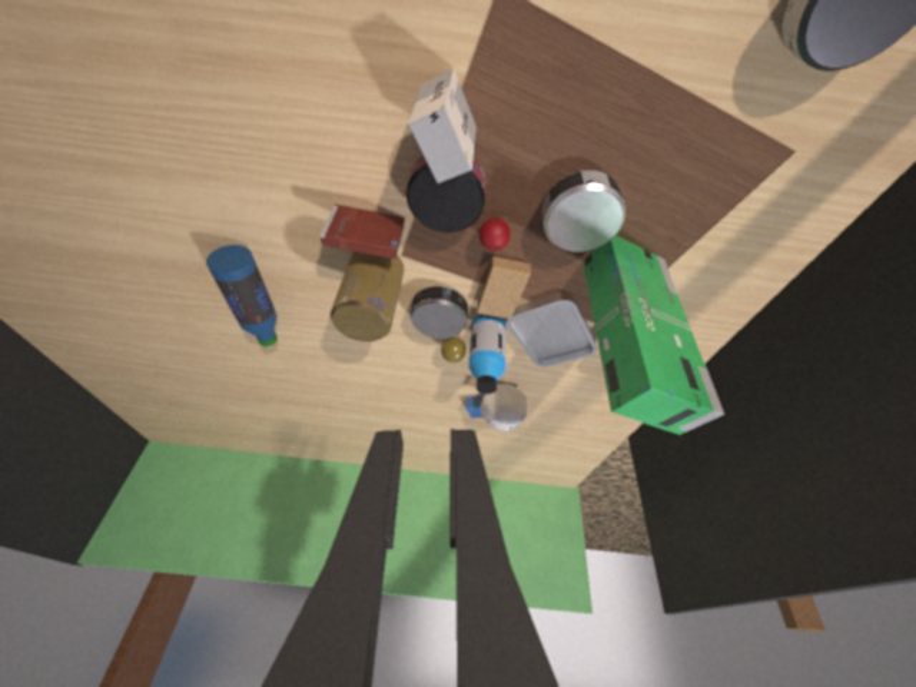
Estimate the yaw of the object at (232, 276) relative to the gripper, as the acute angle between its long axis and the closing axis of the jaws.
85 degrees.
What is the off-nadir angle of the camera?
52 degrees.
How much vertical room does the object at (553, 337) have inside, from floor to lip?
1 cm.
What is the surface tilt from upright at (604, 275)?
0 degrees.
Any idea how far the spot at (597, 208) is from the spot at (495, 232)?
11 cm.
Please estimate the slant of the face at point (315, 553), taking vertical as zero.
0 degrees.
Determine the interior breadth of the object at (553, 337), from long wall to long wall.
9 cm.
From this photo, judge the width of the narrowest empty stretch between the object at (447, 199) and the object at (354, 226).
3 cm.
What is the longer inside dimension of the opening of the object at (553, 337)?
13 cm.
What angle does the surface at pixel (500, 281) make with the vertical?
90 degrees.
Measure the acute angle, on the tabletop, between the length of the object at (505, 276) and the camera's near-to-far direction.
8 degrees.
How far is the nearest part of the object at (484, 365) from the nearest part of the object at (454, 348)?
2 cm.
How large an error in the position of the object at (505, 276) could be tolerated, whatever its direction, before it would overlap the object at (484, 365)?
2 cm.
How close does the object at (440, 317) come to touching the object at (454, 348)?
2 cm.
